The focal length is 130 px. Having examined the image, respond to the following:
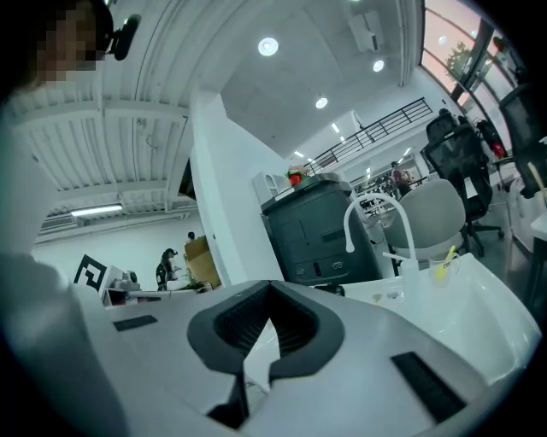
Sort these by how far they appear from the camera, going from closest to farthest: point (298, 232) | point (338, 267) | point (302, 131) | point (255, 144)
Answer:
point (338, 267) → point (298, 232) → point (255, 144) → point (302, 131)

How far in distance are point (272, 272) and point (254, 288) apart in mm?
700

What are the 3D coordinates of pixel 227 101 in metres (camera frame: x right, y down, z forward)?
(-1.475, -3.752, 3.270)

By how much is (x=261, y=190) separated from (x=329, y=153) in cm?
522.6

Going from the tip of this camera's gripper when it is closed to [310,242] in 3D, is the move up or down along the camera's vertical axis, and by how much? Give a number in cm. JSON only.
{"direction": "down", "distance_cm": 9.8}

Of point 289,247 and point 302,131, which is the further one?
point 302,131

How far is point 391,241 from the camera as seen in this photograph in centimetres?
54.8

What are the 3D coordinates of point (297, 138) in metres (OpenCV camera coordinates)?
(1.183, -3.688, 5.517)

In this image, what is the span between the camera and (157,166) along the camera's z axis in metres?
1.850

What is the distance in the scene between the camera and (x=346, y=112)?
4302mm

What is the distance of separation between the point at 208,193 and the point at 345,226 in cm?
77.1

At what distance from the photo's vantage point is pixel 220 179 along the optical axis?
712 mm

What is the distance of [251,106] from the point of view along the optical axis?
3.661 m

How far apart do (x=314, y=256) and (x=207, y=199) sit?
0.759 meters

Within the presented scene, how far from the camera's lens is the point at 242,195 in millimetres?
787

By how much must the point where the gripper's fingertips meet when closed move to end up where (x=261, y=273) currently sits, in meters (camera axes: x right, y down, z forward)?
(-0.054, 0.267, 0.577)

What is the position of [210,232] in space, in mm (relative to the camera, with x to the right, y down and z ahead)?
(-765, 200, 1490)

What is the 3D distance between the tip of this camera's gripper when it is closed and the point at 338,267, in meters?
0.664

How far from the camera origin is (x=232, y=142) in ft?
2.936

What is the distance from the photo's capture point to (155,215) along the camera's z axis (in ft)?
10.152

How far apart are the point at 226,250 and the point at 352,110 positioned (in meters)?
7.063

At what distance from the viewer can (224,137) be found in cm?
85.1

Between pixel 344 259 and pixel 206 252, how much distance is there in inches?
65.16

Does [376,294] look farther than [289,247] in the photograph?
No

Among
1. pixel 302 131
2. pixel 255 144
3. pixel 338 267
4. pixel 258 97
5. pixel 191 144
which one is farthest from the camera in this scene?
pixel 302 131

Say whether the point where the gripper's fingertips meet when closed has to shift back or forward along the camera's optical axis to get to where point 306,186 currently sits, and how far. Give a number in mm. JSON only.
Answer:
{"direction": "forward", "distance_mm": 546}

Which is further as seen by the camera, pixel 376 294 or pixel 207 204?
pixel 207 204
